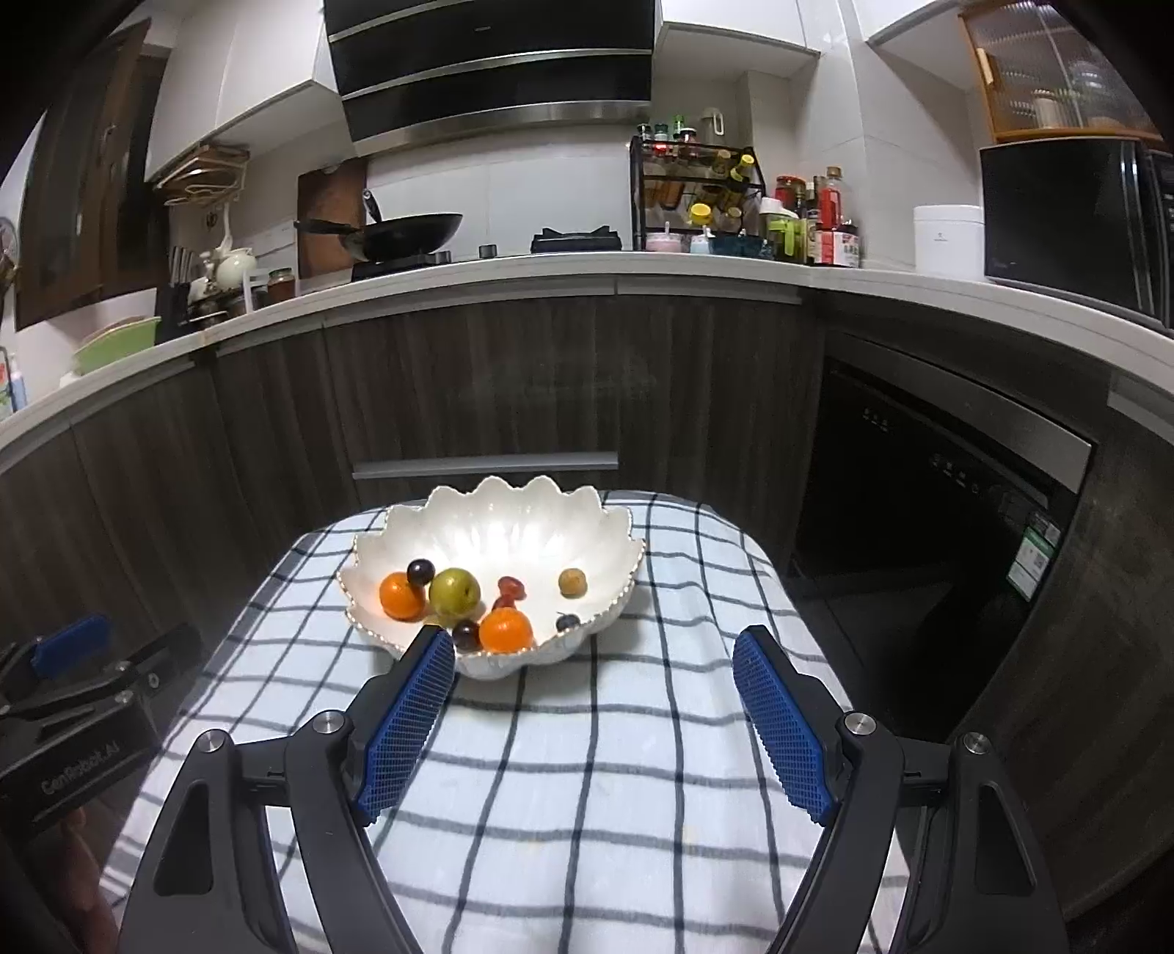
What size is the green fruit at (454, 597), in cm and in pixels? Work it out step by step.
Actual span ≈ 4.3 cm
Opposite edges: (454, 568), (454, 616)
Span in the image = 616 - 568 = 48 px
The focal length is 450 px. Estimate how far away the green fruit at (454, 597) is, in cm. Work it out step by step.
Distance from the camera = focal length · actual span / span in the image = 450 · 4.3 / 48 = 40.3 cm
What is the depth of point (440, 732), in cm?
29.7
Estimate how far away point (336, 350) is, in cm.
77.1
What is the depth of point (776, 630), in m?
0.37
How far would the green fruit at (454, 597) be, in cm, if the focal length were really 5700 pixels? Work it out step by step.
Distance from the camera = focal length · actual span / span in the image = 5700 · 4.3 / 48 = 510.6 cm
